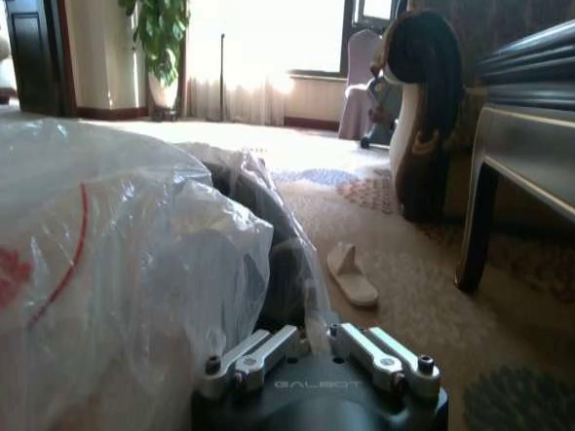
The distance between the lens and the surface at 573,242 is 1.28 m.
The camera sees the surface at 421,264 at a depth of 1.06 m.
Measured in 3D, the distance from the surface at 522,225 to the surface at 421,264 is 0.60 m.
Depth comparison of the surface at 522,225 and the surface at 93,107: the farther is the surface at 93,107.
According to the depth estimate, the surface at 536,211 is 1.27 m from the camera.
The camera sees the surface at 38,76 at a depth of 3.53 m.
